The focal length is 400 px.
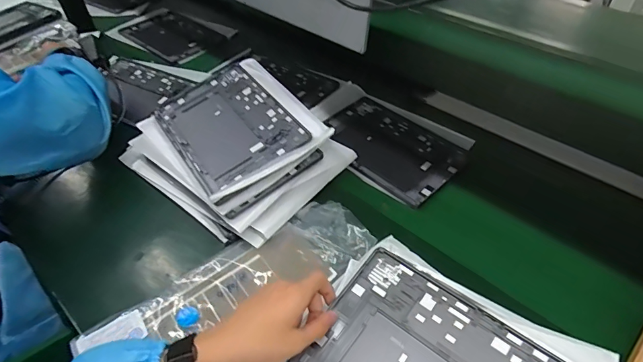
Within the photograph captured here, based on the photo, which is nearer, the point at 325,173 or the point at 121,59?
the point at 325,173

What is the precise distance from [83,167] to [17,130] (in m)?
0.172

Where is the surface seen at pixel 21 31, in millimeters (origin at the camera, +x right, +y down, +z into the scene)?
(-713, -354, 961)

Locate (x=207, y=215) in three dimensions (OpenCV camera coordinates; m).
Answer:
(-0.165, 0.050, 0.586)

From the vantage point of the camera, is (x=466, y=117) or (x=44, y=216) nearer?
(x=44, y=216)

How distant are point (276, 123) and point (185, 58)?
437 mm

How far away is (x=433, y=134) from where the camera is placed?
743 millimetres

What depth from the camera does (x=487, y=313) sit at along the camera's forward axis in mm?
416

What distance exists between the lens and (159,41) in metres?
1.025

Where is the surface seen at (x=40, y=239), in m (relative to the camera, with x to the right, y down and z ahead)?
(-0.459, 0.096, 0.660)

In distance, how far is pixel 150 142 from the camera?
0.669m

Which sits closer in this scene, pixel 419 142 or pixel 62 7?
pixel 419 142

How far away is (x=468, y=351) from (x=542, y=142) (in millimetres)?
520

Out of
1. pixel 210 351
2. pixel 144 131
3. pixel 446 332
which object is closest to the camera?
pixel 210 351

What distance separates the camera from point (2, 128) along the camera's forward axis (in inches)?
20.39

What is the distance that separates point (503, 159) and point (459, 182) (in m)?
0.107

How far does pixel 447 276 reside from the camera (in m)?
0.514

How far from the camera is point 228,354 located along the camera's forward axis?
1.177 ft

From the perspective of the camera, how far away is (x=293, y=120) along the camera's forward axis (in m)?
0.627

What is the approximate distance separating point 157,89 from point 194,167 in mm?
323

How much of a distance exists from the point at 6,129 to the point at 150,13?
70.6cm

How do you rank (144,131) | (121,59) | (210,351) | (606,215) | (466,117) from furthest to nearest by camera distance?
(121,59) → (466,117) → (144,131) → (606,215) → (210,351)

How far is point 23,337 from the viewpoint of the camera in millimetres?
686
